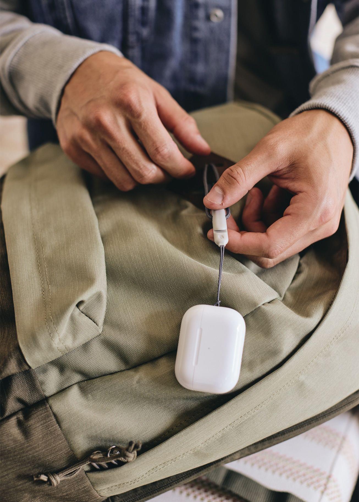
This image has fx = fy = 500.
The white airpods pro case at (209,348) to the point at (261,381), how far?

I get 4.7 cm.

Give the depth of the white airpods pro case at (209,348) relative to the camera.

I'd estimate 33.9 cm.

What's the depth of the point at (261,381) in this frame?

About 35.2 cm from the camera.

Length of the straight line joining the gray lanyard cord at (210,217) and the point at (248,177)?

Best guess: 4.1 cm.

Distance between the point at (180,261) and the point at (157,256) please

approx 1.7 cm

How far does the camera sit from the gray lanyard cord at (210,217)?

Approximately 37.7 cm.

